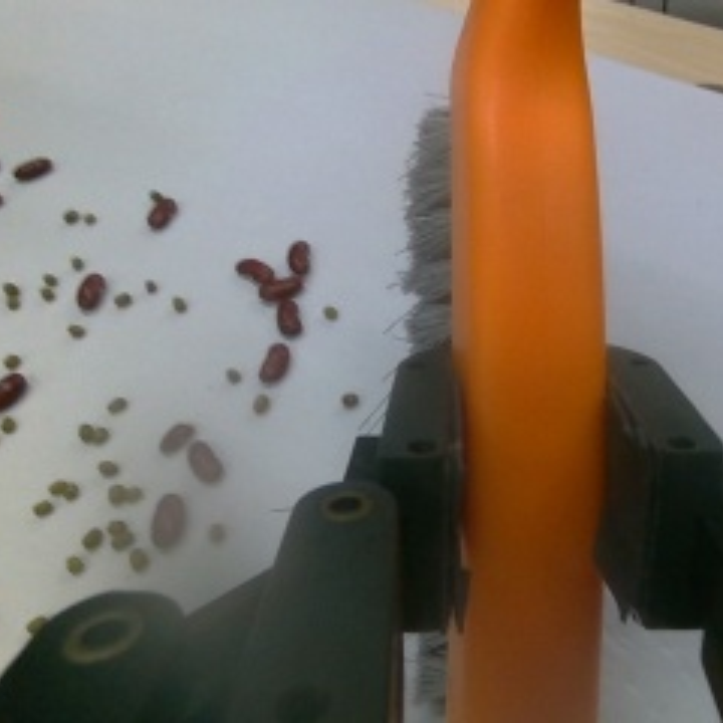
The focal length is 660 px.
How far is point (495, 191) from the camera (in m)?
0.085
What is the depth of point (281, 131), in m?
0.302
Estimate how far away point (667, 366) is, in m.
0.222
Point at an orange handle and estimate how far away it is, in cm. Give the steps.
Position in the image: (528, 323)
Edge pixels: (456, 360), (604, 362)
Span in pixels = √((604 - 456)² + (362 - 360)²) = 148 px
Actual span ≈ 2.0 cm
Distance = focal length · actual span / span in pixels = 660 · 2.0 / 148 = 8.9 cm
